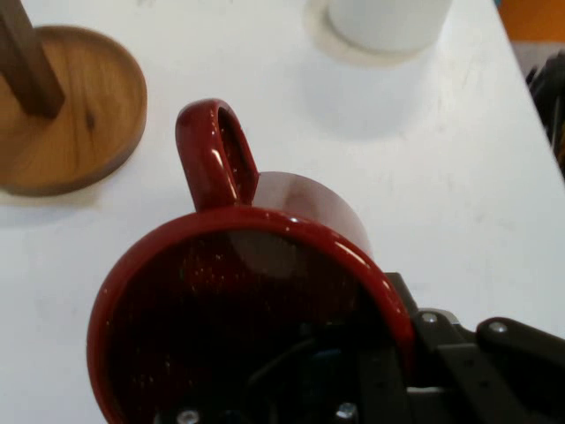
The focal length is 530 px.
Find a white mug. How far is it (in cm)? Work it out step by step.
Position in the image: (388, 21)
Edges: (334, 26), (441, 26)
Span in the image = 441 − 334 = 107 px
Physical span ≈ 8.6 cm
Depth = focal length × physical span ÷ span in the image = 530 × 8.6 ÷ 107 = 42.6 cm
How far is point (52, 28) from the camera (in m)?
0.41
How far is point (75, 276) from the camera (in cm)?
34.0
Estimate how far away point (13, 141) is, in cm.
36.4
